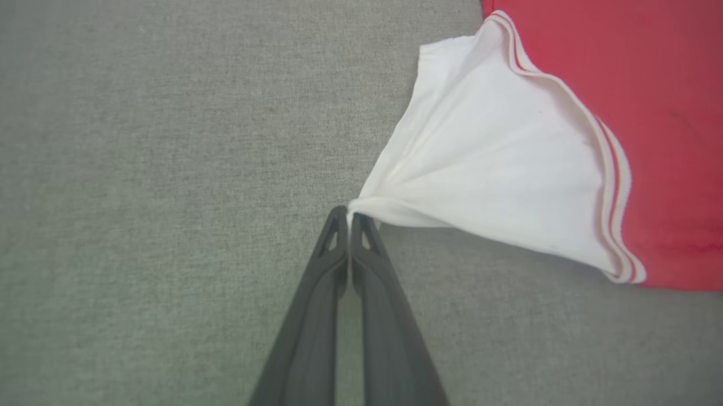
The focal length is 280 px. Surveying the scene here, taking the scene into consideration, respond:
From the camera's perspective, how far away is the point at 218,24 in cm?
17.3

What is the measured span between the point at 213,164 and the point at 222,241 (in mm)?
39

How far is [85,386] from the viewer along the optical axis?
9.9 centimetres

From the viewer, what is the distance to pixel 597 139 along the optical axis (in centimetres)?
14.1

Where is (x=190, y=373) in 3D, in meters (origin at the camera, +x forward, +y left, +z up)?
(0.103, 0.065, -0.069)

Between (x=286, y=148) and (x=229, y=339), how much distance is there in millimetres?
87

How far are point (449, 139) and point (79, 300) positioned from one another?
178 millimetres

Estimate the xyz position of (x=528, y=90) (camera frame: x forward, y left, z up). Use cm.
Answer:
(15.3, -9.6, 5.8)

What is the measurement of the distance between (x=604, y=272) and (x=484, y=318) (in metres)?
0.062

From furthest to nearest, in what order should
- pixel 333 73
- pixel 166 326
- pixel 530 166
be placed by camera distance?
pixel 333 73 → pixel 530 166 → pixel 166 326

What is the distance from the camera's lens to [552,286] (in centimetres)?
12.0

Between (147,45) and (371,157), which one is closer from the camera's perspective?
(371,157)

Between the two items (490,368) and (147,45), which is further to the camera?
(147,45)

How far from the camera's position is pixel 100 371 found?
3.98 inches

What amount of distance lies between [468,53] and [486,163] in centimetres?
7.6

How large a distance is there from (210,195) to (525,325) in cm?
15.0

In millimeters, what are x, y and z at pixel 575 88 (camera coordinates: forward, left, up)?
(156, -126, 61)

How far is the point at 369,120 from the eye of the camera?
144 mm

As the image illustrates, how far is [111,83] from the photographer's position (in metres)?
0.152

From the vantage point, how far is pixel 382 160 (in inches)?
5.25

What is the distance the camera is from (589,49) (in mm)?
165

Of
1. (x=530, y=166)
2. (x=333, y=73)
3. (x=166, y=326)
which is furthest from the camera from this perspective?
(x=333, y=73)

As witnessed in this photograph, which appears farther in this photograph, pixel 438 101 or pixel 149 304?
pixel 438 101
